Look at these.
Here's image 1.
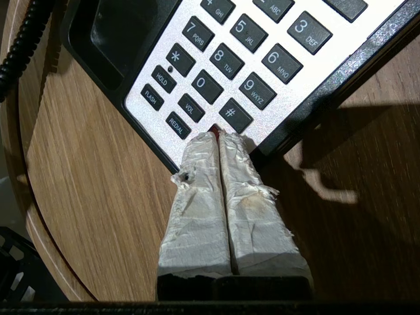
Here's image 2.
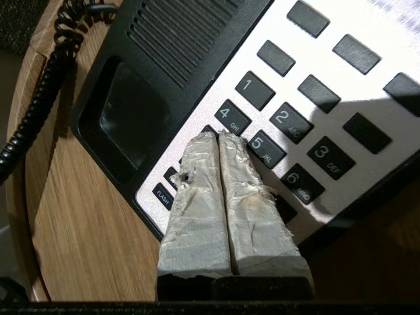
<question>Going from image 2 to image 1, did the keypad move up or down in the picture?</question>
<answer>Up</answer>
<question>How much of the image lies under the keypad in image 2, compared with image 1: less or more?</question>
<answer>Less</answer>
